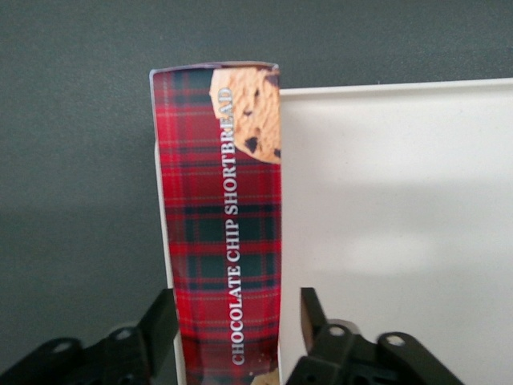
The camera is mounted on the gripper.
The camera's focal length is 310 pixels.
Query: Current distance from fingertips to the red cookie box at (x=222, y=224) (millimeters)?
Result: 56 mm
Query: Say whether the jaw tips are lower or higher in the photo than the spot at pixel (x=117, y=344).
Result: higher
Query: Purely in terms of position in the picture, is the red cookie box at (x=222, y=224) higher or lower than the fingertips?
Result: higher
